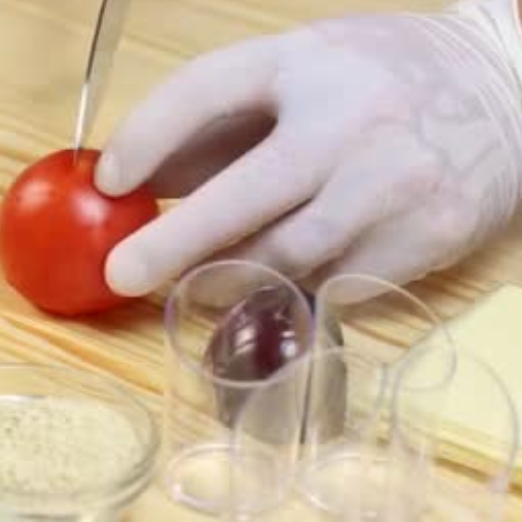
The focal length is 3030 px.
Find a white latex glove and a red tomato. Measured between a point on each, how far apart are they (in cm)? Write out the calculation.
White latex glove: at (342, 146), depth ≈ 118.8 cm
Red tomato: at (64, 234), depth ≈ 116.9 cm
Difference across the image ≈ 11.4 cm
Depth difference = 118.8 - 116.9 = 1.9 cm
Distance = sqrt(difference across the image^2 + depth difference^2) = sqrt(11.4^2 + 1.9^2) = 11.6 cm
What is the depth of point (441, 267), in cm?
122.4
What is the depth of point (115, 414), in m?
1.09
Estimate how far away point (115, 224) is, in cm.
117.4
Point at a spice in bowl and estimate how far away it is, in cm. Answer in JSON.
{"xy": [33, 445], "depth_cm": 106.6}
